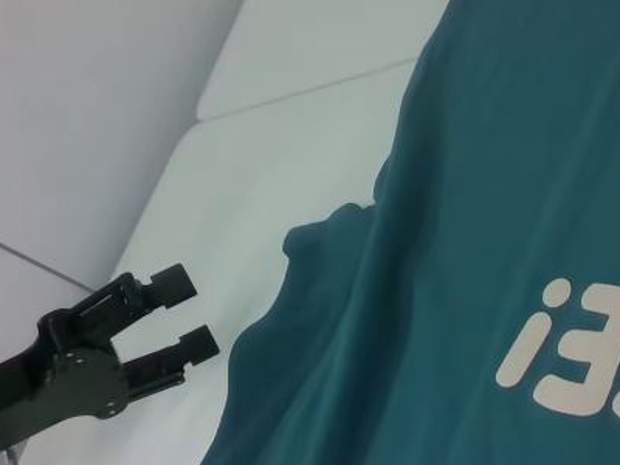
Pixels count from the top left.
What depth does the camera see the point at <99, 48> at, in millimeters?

857 mm

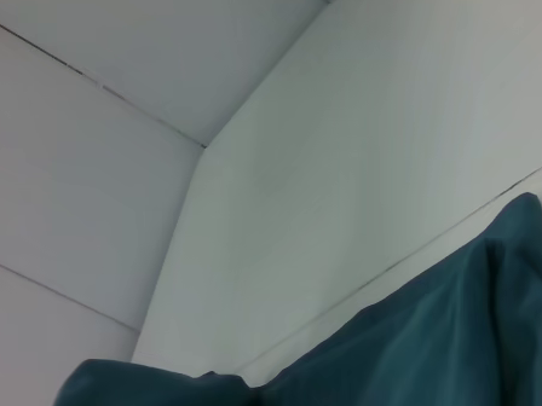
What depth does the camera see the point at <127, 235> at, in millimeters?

1188 mm

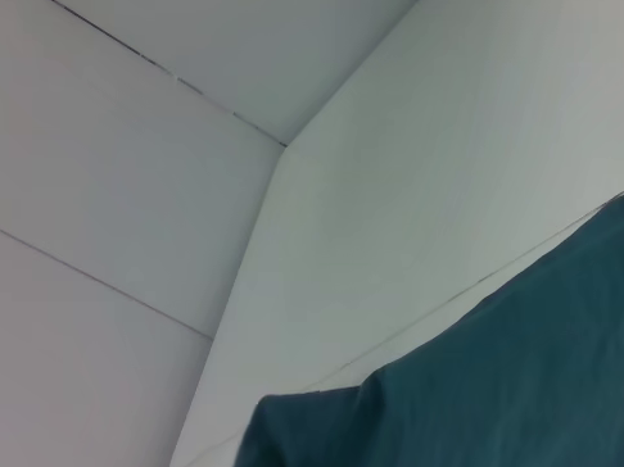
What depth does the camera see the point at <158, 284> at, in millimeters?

1133 mm

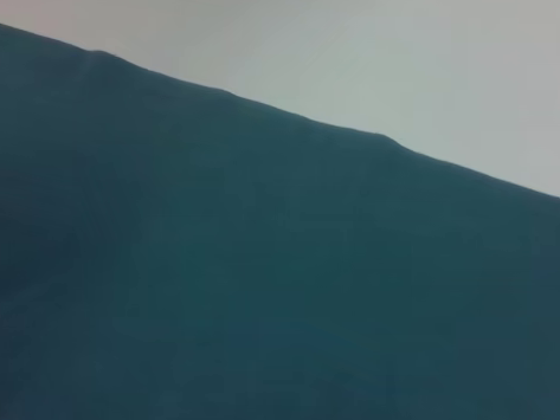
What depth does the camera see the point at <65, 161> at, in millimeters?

411 mm

